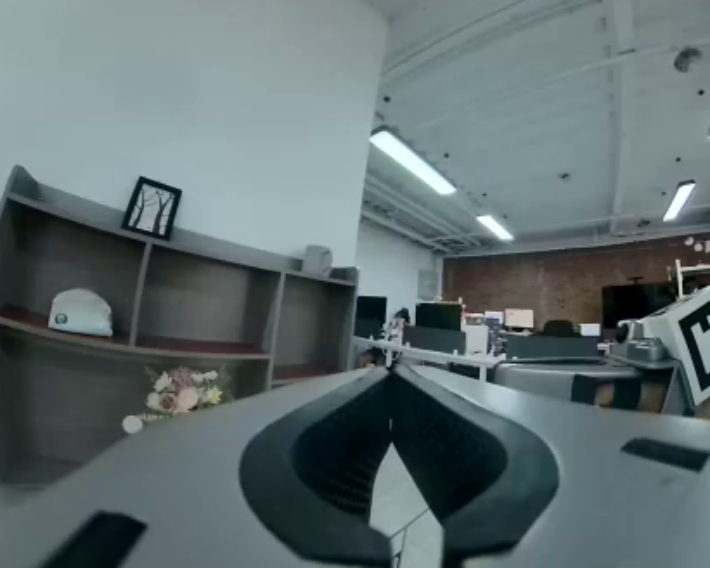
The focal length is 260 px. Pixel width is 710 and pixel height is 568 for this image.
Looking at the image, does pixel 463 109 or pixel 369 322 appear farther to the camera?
pixel 369 322

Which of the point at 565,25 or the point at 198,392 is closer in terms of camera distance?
the point at 198,392

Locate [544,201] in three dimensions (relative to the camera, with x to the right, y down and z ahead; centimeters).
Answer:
(290.4, -117.7, 323.5)

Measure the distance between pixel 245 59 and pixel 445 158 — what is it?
261.1 cm

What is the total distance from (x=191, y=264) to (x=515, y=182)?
3674mm

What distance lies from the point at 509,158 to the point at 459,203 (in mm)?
1246

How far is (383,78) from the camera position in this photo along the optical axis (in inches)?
63.92

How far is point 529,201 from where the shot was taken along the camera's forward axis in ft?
10.99

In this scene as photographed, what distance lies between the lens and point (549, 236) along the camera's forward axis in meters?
4.35

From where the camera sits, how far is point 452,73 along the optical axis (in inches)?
58.24

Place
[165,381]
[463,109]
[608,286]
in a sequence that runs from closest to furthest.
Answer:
[165,381]
[463,109]
[608,286]

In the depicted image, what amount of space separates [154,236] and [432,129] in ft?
8.26

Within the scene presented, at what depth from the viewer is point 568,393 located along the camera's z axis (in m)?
0.14

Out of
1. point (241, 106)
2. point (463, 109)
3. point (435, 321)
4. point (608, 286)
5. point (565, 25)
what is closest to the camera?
point (241, 106)

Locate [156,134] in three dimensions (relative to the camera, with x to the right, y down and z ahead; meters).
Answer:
(-0.528, -0.356, 0.530)

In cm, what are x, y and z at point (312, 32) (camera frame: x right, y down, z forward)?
(-22.1, -105.1, 80.0)

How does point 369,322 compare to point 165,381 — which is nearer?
point 165,381

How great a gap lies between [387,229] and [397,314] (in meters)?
1.72

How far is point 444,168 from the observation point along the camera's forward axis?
2.93m

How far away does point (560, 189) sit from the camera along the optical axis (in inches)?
110.97

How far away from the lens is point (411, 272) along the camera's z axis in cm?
556.9

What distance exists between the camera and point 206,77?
582 mm

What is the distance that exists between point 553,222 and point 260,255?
5.11 meters
